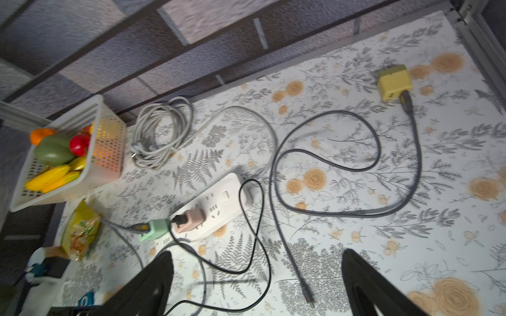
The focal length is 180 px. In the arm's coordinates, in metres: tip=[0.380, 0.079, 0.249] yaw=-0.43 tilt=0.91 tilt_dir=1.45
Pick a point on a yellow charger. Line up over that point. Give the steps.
Yellow charger: pixel (394, 82)
Spot straight below the gripper: (308, 245)
Error right in the picture ≈ 0.173 m
Error up in the picture ≈ 0.242 m
Picture right, in the arm's axes = (cos(yaw), sin(yaw)) = (cos(-0.43), sin(-0.43)) = (0.909, -0.417)
Picture up, in the arm's axes = (-sin(yaw), cos(yaw)) = (0.417, 0.909)
Move = error right * picture right + error up * picture up = 0.173 * (0.909, -0.417) + 0.242 * (0.417, 0.909) = (0.258, 0.148) m
Goal = tip + move = (0.380, 0.079) + (0.258, 0.148) = (0.638, 0.227) m
Distance to move = sqrt(0.258^2 + 0.148^2) = 0.297 m
Lined up before moving (within 0.02 m)? 0.297 >= 0.02, so no
